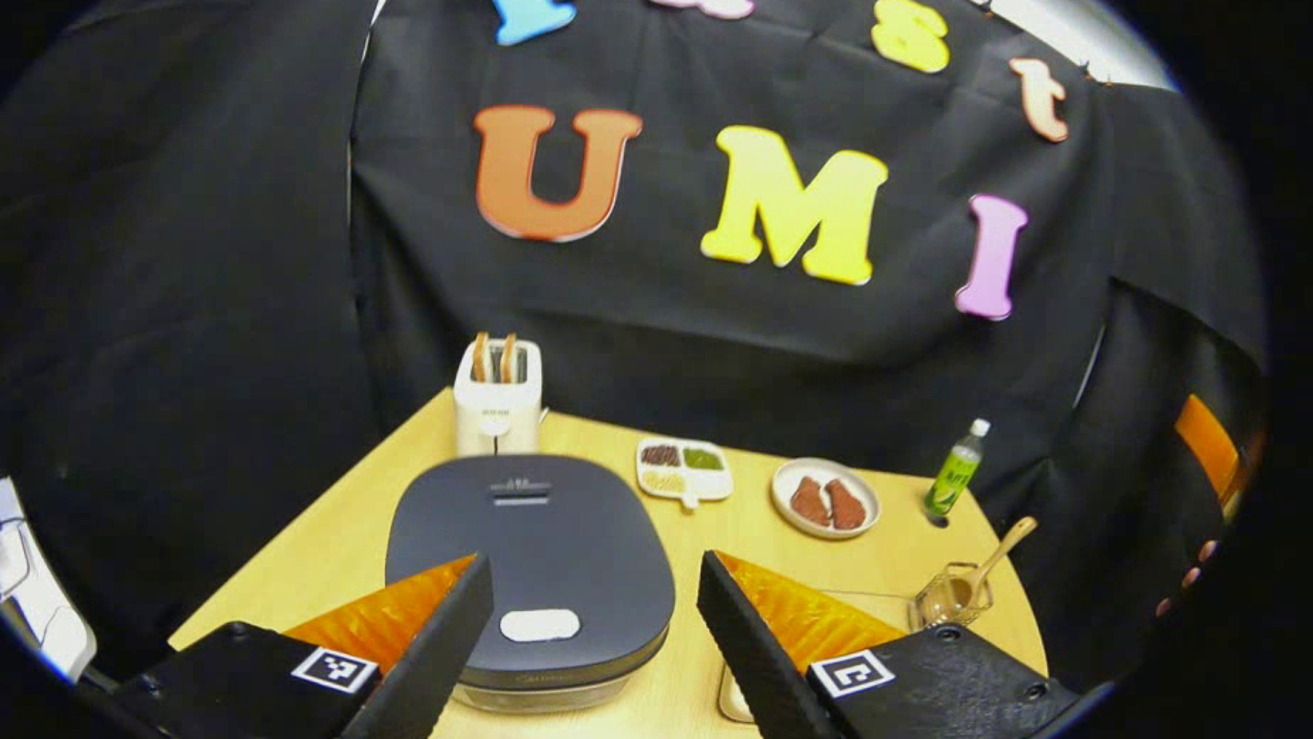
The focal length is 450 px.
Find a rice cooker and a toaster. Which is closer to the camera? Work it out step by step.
Rice cooker: pixel (533, 572), depth ≈ 26.3 cm
Toaster: pixel (498, 398), depth ≈ 55.1 cm
Compare the depths: 26.3 < 55.1
Closer: rice cooker
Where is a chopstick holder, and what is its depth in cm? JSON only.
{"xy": [951, 594], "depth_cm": 36.5}
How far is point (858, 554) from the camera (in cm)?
52.6
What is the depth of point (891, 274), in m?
0.73
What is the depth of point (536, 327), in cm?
86.3
